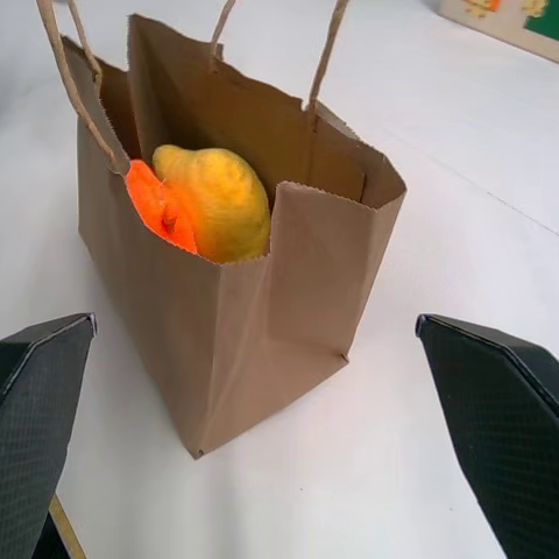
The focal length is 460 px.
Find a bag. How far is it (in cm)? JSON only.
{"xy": [238, 338], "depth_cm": 17.4}
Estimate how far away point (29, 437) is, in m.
0.069
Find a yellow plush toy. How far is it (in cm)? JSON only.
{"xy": [219, 191], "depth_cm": 21.0}
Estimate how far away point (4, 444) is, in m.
0.062
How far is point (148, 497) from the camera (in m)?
0.223
